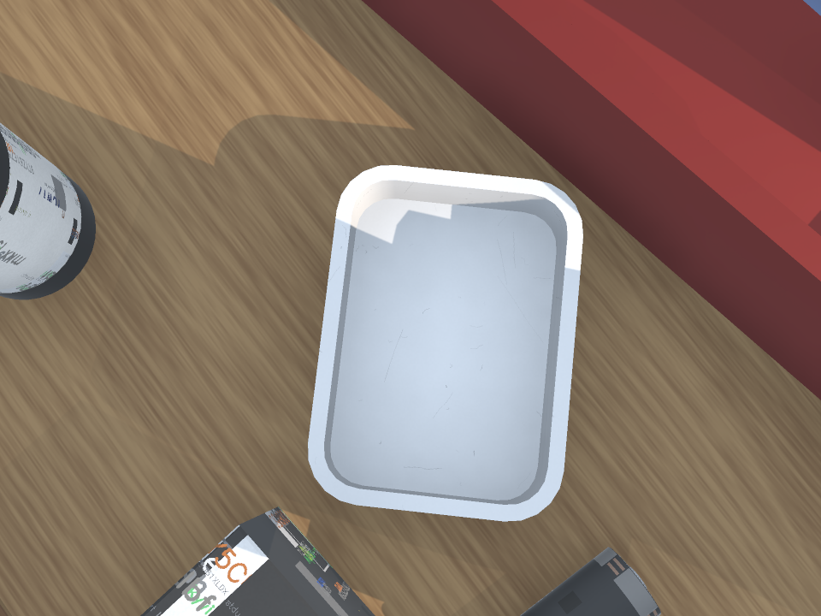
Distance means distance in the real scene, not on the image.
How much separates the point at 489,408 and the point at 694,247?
0.284 ft

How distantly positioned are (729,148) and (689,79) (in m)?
0.029

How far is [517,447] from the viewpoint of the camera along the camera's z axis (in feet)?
1.036

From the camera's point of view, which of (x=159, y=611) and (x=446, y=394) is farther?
(x=446, y=394)

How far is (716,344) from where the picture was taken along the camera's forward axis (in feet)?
1.063

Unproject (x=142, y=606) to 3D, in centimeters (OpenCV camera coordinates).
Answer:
(-9.1, 10.1, 31.1)

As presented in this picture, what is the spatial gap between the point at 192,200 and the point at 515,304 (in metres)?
0.122

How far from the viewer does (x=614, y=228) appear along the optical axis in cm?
33.0

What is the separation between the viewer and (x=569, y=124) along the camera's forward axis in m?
0.292

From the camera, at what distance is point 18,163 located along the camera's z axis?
26.6cm

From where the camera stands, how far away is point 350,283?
32.4 cm

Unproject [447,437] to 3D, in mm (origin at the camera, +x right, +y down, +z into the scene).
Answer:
(13, 45, 316)

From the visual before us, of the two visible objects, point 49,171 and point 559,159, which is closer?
point 49,171

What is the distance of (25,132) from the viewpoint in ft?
1.101

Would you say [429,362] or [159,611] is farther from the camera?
[429,362]

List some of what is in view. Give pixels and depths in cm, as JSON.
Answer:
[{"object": "tray", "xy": [447, 344], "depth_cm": 32.1}]

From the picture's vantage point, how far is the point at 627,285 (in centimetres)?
32.7

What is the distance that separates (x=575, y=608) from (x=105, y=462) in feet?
0.541
